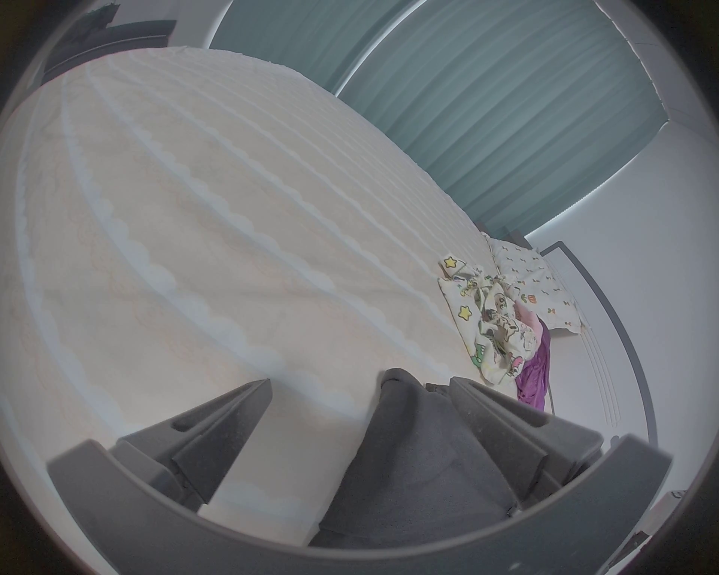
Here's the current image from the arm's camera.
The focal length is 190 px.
**Which has more distance from the camera: point x=438, y=363 or point x=523, y=294?
A) point x=523, y=294
B) point x=438, y=363**
A

**Which has more distance from the camera: point x=312, y=368 or point x=232, y=139?
A) point x=232, y=139
B) point x=312, y=368**
A

**Which has more distance from the camera: point x=216, y=179 or point x=185, y=308?
A) point x=185, y=308
B) point x=216, y=179**
B

**What depth does the camera see point x=337, y=161 at?
A) 30.8 cm
B) 8.4 cm
C) 16.1 cm
D) 58.8 cm**
A

**Based on this photo, what's the distance between point x=216, y=179 and point x=185, y=308?
A) 32.8 cm
B) 12.7 cm
C) 20.4 cm
D) 52.7 cm**
B

